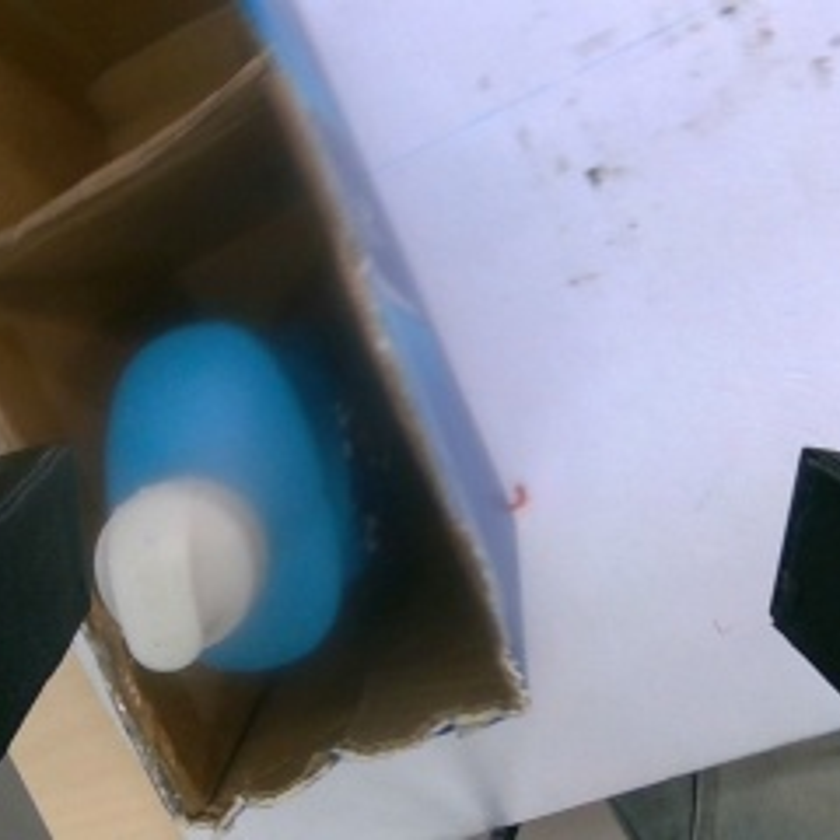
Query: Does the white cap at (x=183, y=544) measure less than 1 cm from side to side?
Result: No.
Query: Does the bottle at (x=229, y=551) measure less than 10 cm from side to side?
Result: Yes.
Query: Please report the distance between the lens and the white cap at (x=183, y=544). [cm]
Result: Maybe 13.8 cm.
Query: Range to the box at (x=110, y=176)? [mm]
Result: Depth: 157 mm.
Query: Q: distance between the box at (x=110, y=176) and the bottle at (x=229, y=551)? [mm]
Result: Best guess: 81 mm.
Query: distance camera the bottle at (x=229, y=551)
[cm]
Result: Roughly 14.3 cm from the viewpoint.
